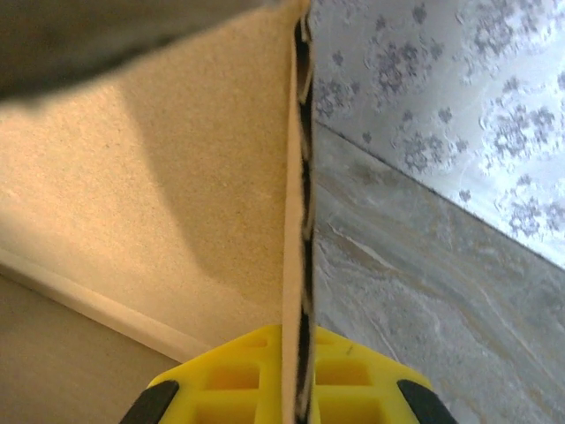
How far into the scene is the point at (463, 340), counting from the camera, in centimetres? 27.0 centimetres
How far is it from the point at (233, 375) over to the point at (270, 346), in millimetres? 11 millimetres
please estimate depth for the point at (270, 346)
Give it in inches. 3.1 inches
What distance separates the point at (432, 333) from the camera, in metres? 0.270 metres
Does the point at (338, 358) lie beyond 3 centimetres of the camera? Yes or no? yes
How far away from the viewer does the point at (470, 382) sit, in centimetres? 25.2 centimetres
